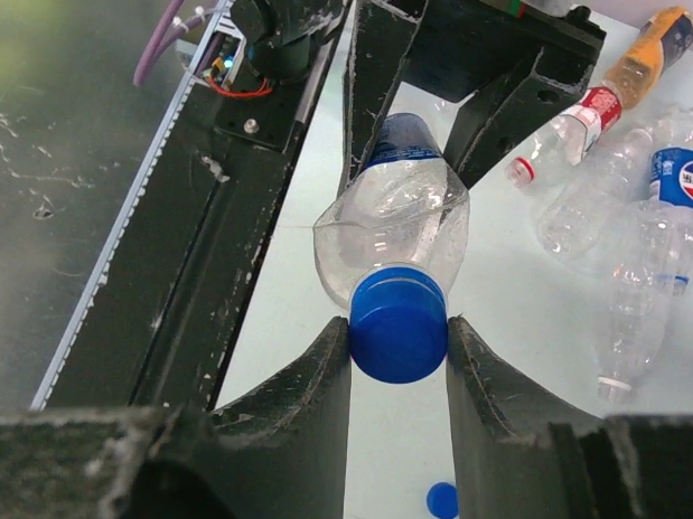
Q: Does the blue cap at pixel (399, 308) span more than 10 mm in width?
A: yep
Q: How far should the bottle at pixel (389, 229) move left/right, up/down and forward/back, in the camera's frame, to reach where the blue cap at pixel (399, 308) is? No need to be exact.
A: right by 4 mm; down by 26 mm; back by 46 mm
